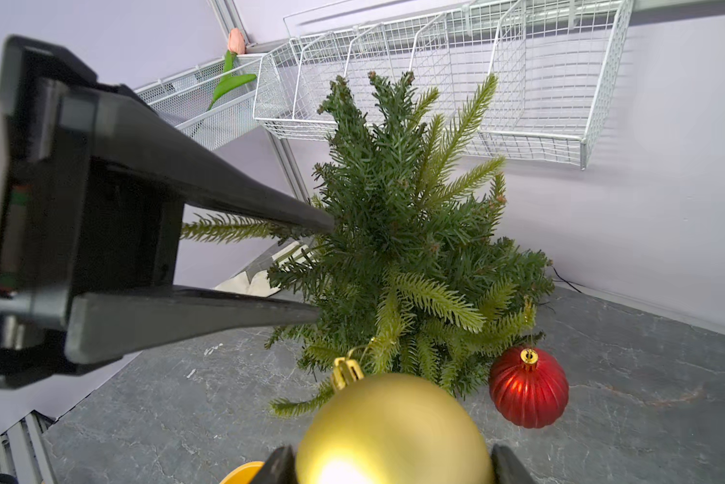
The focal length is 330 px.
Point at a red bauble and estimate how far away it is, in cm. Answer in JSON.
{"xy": [528, 383], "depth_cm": 22.9}
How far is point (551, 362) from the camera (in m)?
0.238
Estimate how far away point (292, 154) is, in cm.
90.0
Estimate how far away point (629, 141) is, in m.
0.409
